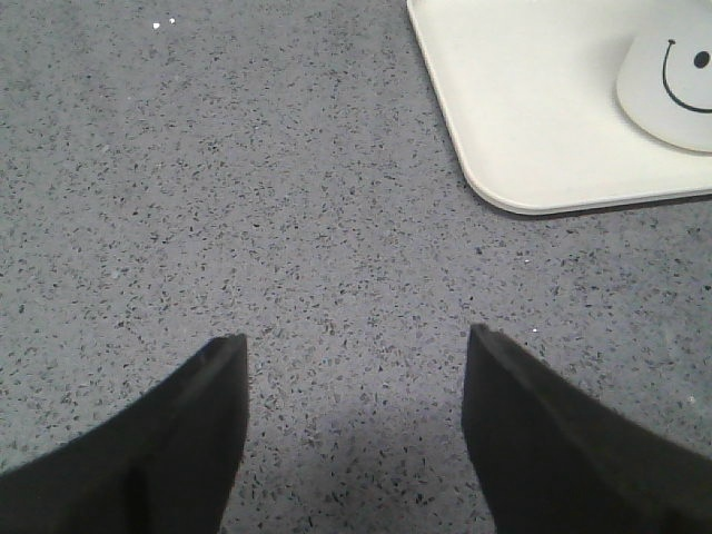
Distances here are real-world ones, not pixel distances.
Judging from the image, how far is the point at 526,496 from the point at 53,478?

Approximately 2.7 inches.

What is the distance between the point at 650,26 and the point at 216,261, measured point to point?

Approximately 10.1 inches.

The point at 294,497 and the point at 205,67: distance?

Approximately 10.6 inches.

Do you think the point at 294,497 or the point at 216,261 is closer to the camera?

The point at 294,497.

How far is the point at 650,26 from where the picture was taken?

Approximately 11.4 inches.

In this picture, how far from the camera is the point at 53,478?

Approximately 2.6 inches.

